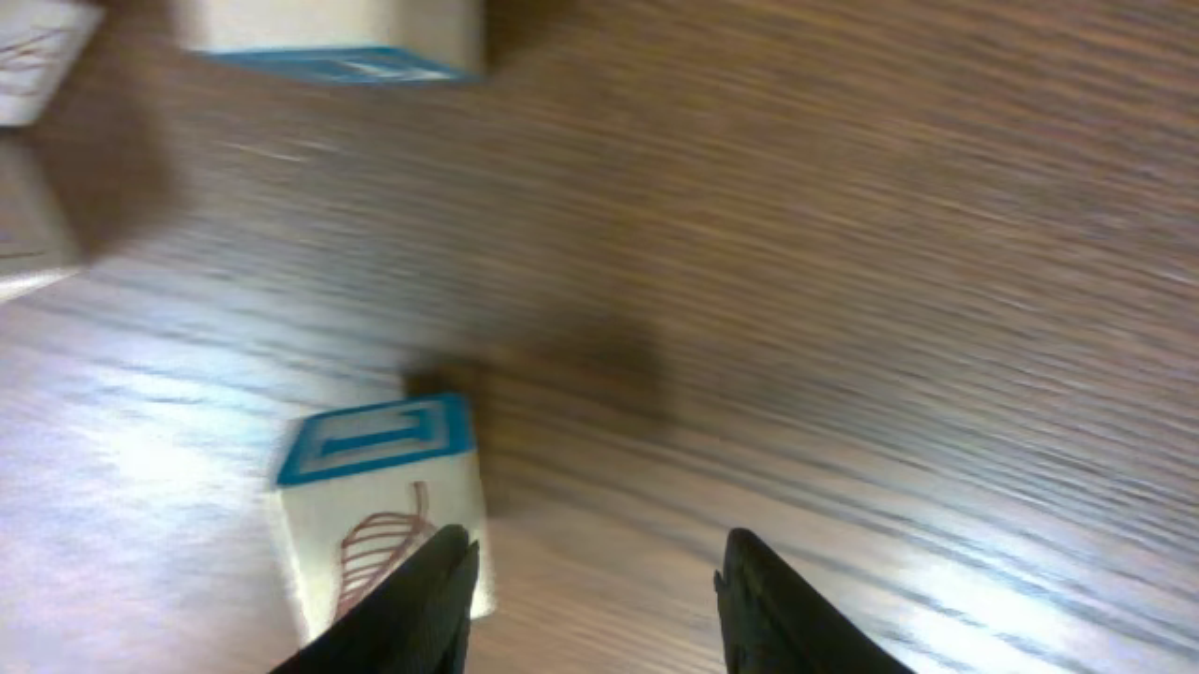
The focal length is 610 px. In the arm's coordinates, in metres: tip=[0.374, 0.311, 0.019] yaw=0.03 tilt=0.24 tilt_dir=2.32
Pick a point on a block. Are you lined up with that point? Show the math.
Block: pixel (377, 483)
Going straight down, the gripper lands at: (615, 478)
Error right in the image ≈ -0.035 m
Error up in the image ≈ 0.010 m
Image right, in the arm's axes = (cos(yaw), sin(yaw)) = (cos(0.03), sin(0.03)) = (1.000, 0.030)
Image up, in the arm's axes = (-sin(yaw), cos(yaw)) = (-0.030, 1.000)
Move = error right * image right + error up * image up = -0.035 * (1.000, 0.030) + 0.010 * (-0.030, 1.000) = (-0.035, 0.009) m
Goal = tip + move = (0.374, 0.311) + (-0.035, 0.009) = (0.339, 0.320) m
Length of the move = sqrt((-0.035)^2 + 0.009^2) = 0.036 m
Lined up (within 0.02 m)? 0.036 >= 0.02, so no
